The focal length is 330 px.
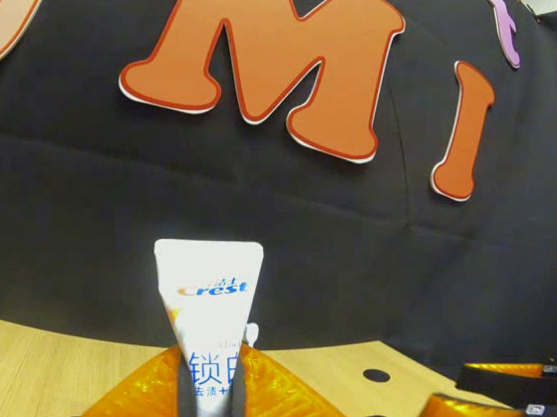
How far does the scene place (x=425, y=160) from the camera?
0.556 meters

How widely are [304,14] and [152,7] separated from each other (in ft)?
0.700

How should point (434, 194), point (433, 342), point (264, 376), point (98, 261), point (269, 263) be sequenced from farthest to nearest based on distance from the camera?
point (433, 342) → point (434, 194) → point (269, 263) → point (98, 261) → point (264, 376)

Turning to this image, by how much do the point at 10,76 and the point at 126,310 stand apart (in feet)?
1.298

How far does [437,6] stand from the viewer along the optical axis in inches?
19.77

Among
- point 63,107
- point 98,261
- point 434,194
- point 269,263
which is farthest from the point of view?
point 434,194

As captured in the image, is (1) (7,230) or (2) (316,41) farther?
(2) (316,41)

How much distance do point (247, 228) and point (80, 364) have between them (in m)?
0.334

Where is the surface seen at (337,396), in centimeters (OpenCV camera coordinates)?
(11.6, 34.6, 43.6)

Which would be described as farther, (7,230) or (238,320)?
(7,230)

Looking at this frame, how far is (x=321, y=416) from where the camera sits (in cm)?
7.5

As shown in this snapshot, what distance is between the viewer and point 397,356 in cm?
63.0

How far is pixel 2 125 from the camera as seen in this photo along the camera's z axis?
26.1cm

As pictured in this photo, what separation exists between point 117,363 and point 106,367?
2.2 centimetres

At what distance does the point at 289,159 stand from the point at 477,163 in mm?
507

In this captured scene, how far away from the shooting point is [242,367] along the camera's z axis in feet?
0.340

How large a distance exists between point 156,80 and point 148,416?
0.370 m

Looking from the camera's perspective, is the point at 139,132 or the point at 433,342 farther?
the point at 433,342

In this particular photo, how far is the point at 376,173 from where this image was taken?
0.509 m

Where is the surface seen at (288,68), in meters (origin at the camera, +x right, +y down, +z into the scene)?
(0.022, -0.213, 0.393)

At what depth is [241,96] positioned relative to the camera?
0.377m

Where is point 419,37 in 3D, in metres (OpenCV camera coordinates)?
(0.295, -0.363, 0.490)

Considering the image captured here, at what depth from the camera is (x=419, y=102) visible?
20.30 inches
